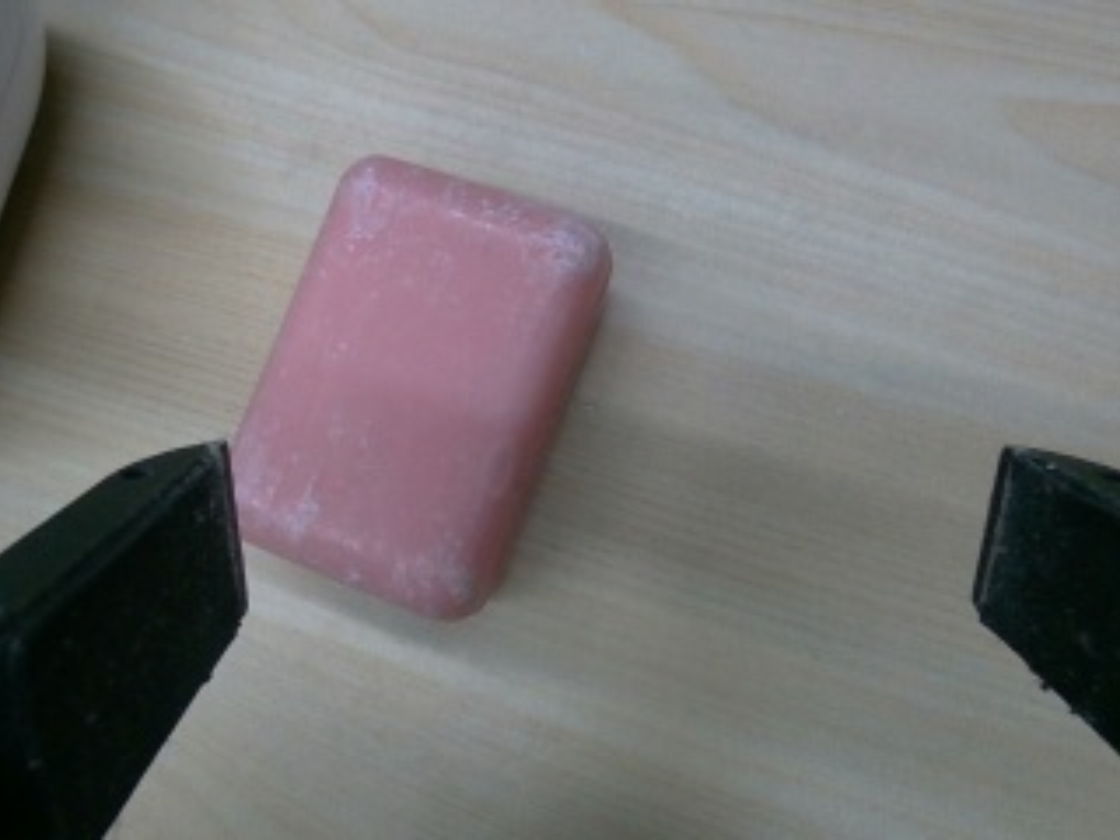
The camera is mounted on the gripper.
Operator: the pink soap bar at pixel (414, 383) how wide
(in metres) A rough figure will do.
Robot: 0.05m
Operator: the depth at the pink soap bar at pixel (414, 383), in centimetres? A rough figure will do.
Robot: 13cm
